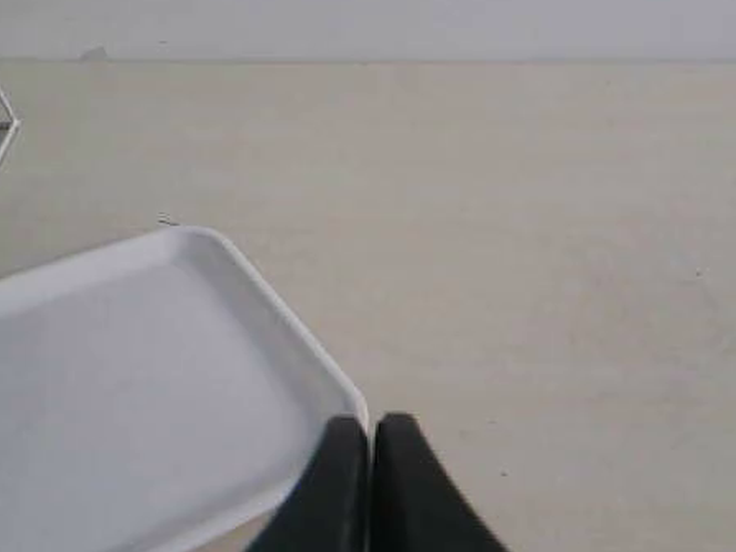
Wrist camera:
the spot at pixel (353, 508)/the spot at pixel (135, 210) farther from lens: The spot at pixel (135, 210)
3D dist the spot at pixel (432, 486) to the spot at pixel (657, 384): 30.7 cm
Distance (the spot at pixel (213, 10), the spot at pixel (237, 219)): 24.5 cm
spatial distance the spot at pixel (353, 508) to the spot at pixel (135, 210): 42.7 cm
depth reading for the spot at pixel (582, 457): 33.9 cm
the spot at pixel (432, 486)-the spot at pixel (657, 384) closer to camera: The spot at pixel (432, 486)
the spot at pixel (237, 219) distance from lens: 48.0 cm
